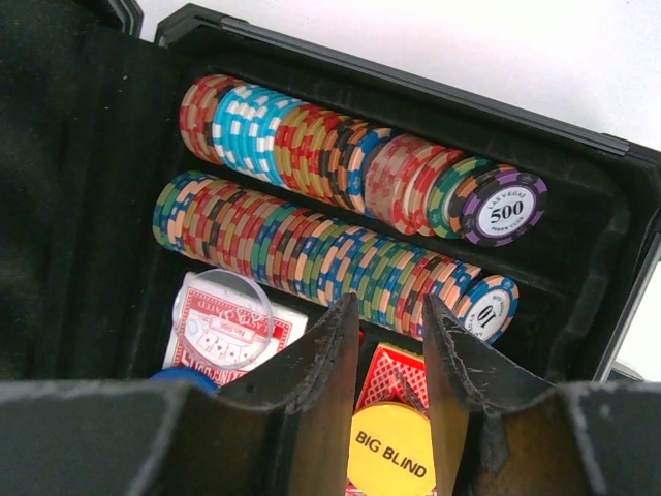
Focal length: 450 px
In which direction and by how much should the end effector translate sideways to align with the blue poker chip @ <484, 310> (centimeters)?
Right 4.1 cm
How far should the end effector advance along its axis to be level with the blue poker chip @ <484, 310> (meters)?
0.020 m
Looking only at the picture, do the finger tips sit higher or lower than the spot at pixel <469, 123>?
Lower
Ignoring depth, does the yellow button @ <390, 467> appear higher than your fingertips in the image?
No
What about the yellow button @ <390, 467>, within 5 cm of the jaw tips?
No
